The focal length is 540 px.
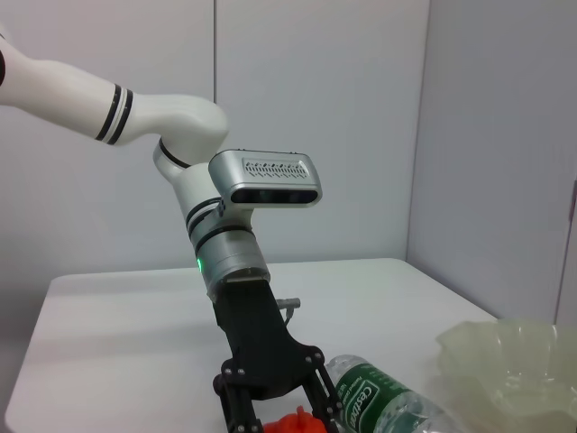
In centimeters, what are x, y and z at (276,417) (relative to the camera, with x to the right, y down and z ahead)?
(-1.7, 18.6, 51.0)

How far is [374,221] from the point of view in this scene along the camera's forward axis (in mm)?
1004

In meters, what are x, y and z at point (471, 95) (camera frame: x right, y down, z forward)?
(0.261, -0.182, 0.815)

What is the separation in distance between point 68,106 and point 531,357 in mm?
528

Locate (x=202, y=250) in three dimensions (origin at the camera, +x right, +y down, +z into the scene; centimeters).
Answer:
(-8.3, 2.9, 49.0)

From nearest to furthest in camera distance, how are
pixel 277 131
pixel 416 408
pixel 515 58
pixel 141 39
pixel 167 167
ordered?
pixel 416 408, pixel 167 167, pixel 515 58, pixel 141 39, pixel 277 131

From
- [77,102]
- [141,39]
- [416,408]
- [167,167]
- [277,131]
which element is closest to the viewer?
[416,408]

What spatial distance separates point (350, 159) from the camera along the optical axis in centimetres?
95.9

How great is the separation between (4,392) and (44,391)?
388mm

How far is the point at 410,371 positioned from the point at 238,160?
32.9cm

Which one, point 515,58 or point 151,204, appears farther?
point 151,204

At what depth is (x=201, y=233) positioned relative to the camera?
496 mm

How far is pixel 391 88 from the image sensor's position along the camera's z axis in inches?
37.26

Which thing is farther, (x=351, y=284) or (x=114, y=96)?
(x=351, y=284)

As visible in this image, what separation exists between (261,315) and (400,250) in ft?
2.098

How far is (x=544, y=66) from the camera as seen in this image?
0.664 meters

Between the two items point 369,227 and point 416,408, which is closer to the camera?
point 416,408

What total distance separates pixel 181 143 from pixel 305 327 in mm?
299

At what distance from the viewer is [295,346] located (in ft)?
1.391

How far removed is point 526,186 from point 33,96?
57.1 cm

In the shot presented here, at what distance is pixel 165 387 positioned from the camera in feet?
1.801

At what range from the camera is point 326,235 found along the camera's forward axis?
98.6cm

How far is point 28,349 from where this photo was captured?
61.4 cm
